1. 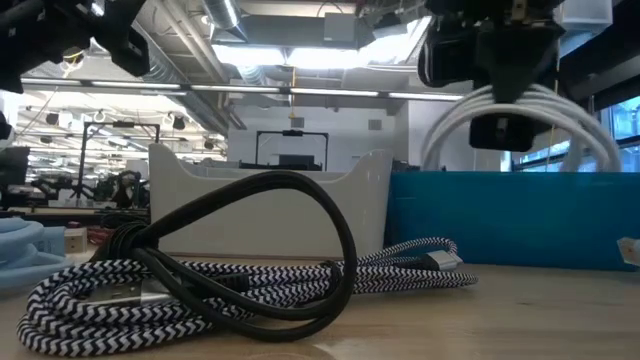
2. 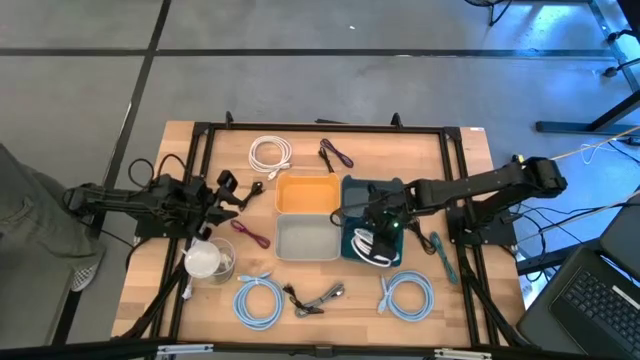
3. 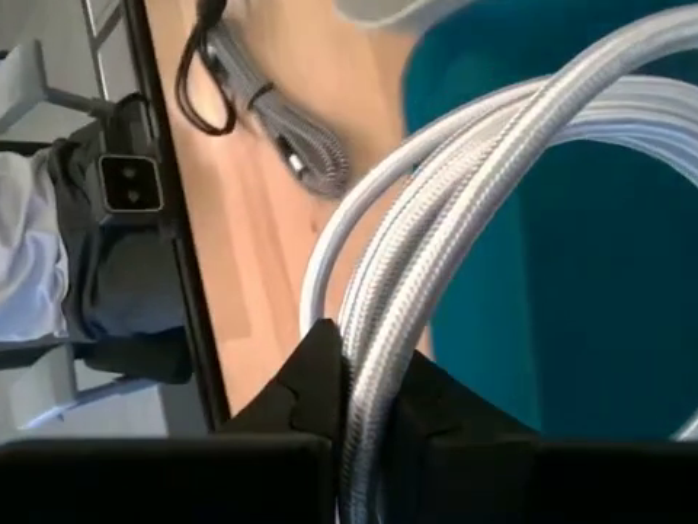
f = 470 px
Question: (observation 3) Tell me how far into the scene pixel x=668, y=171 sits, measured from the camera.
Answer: Around 6.7 inches.

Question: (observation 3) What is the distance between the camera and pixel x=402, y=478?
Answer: Around 2.9 inches.

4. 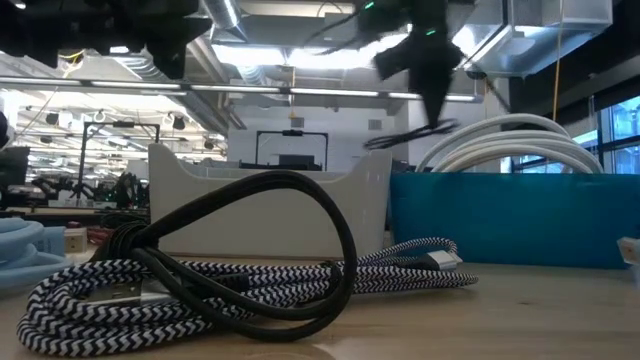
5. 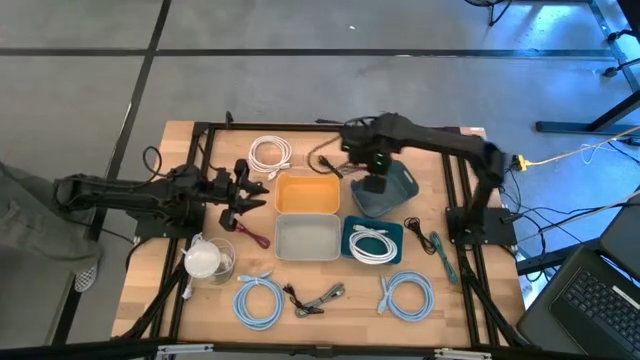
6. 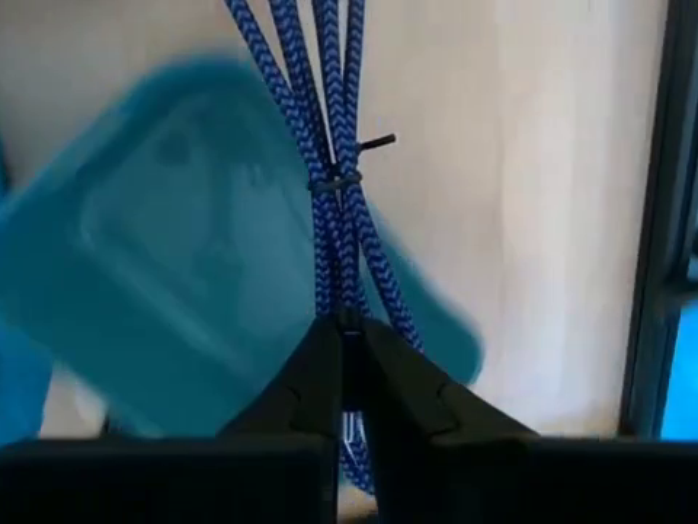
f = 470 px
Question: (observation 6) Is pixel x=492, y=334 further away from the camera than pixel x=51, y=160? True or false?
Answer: True.

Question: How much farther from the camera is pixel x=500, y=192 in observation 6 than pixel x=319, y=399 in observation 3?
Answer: 8.9 inches.

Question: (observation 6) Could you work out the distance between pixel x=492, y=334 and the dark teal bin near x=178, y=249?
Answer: Around 8.5 inches.

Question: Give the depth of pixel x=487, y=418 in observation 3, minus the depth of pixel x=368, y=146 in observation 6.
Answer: -7.7 inches.

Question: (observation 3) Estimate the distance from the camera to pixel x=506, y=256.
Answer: Around 7.9 inches.

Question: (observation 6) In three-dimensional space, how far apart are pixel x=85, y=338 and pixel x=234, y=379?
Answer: Around 3.5 inches.

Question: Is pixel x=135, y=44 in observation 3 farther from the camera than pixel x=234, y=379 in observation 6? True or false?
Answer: True.

